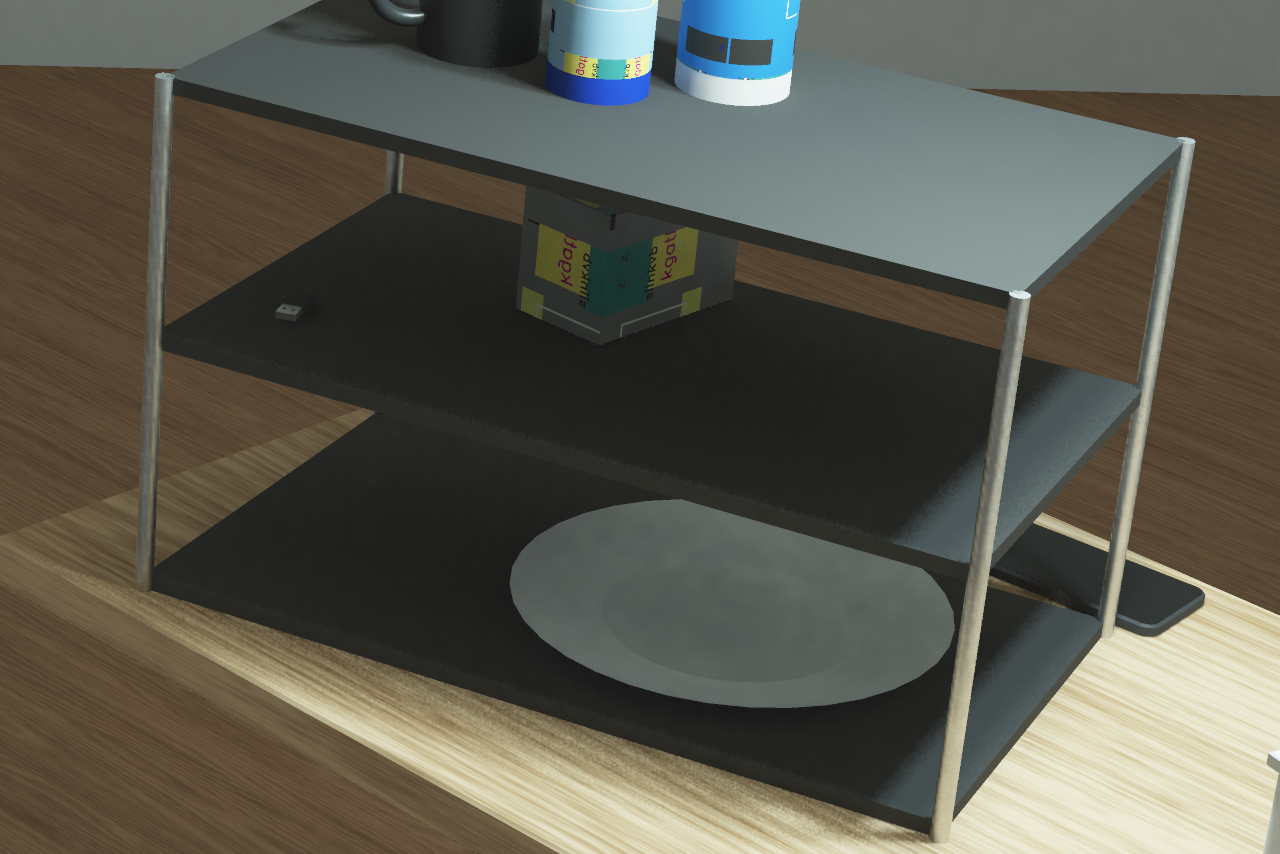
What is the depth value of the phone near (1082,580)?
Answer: 7.1 feet.
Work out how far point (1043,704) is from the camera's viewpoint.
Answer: 6.7 feet.
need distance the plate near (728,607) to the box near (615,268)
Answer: 0.7 feet.
